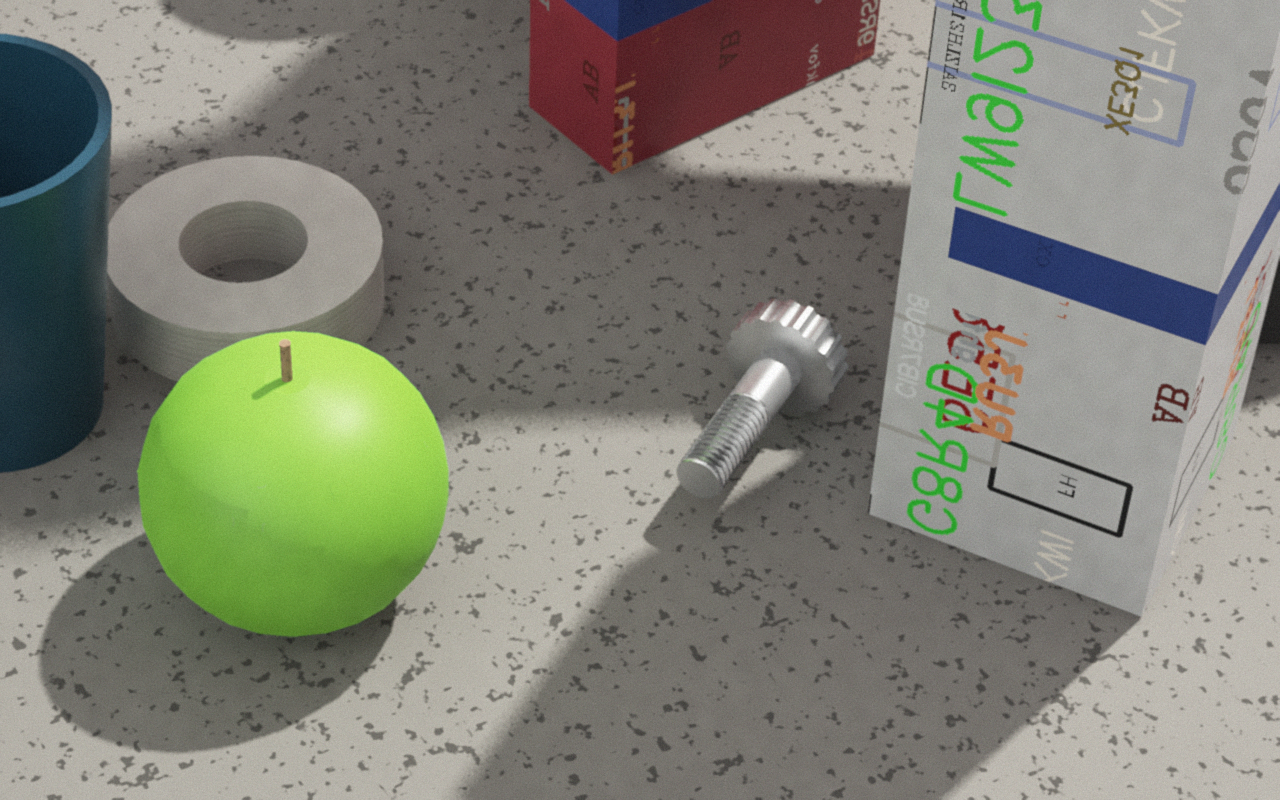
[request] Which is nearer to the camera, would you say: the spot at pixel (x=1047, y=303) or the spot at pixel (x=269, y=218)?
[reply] the spot at pixel (x=1047, y=303)
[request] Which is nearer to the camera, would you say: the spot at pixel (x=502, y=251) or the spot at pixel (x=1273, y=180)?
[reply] the spot at pixel (x=1273, y=180)
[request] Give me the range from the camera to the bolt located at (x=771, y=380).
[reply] I'd say 25.7 inches.
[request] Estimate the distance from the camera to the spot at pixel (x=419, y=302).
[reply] It's about 27.5 inches away.
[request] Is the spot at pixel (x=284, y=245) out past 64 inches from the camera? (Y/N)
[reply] N
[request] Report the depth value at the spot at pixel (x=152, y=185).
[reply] The depth is 27.5 inches.
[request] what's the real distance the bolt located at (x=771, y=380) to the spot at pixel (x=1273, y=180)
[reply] About 5.2 inches, straight-line.
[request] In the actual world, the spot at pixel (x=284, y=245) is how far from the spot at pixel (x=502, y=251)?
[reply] Around 2.2 inches, point to point.
